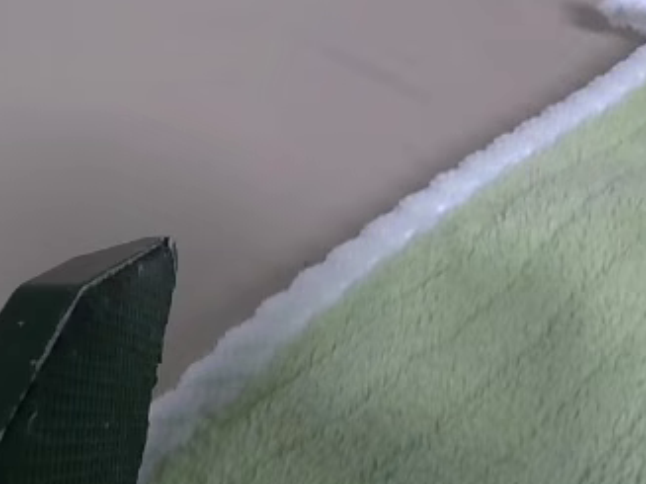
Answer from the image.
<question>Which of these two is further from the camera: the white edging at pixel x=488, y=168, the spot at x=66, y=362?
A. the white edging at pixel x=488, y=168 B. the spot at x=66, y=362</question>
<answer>A. the white edging at pixel x=488, y=168</answer>
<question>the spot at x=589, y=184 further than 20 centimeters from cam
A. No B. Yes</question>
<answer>A. No</answer>
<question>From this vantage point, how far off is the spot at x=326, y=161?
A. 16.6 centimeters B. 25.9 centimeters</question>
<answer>A. 16.6 centimeters</answer>
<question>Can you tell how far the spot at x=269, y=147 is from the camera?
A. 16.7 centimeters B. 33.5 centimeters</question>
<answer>A. 16.7 centimeters</answer>
